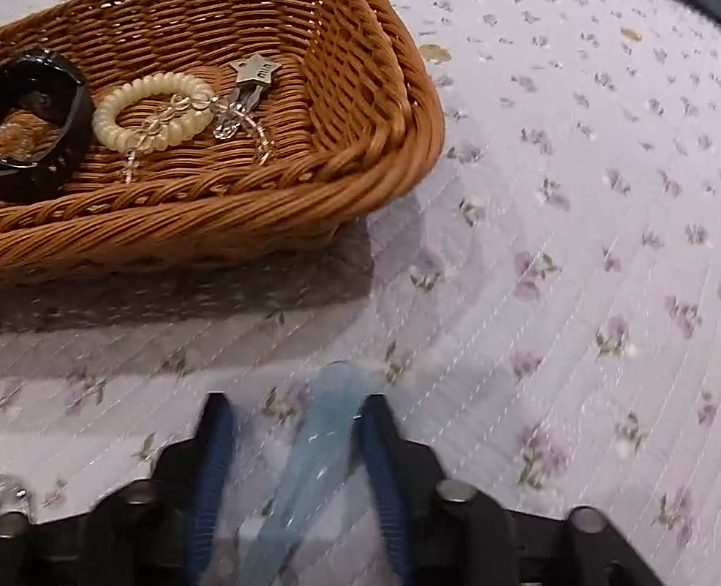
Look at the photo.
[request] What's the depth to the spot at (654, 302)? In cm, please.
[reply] Around 14 cm.
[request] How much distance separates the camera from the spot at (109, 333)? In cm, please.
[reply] Roughly 14 cm from the viewpoint.
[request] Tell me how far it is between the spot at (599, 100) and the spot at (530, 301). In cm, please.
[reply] About 16 cm apart.
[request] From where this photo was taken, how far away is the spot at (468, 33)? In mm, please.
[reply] Roughly 279 mm from the viewpoint.
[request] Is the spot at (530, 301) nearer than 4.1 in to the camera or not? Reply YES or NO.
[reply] NO
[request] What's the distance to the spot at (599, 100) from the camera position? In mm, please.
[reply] Roughly 216 mm.
